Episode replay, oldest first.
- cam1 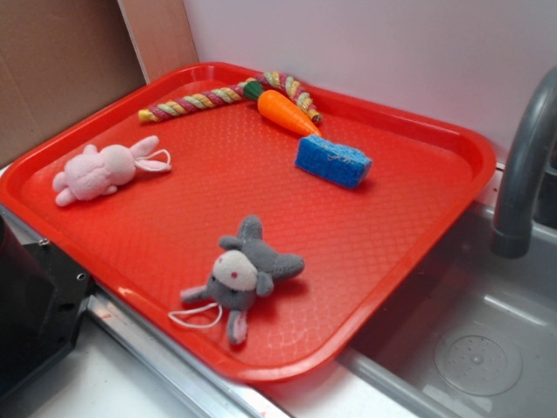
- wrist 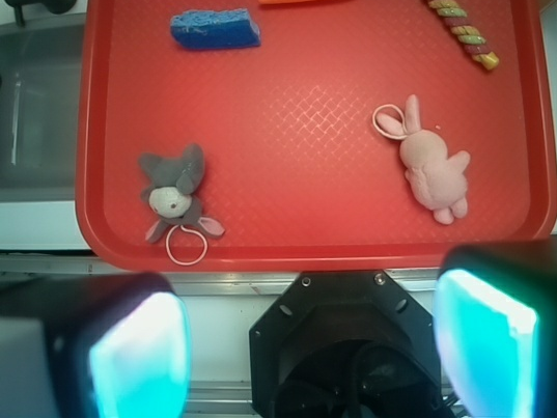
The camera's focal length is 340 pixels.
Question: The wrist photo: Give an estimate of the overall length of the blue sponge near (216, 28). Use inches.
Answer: 2.9 inches

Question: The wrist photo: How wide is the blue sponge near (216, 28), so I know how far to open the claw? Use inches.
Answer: 1.3 inches

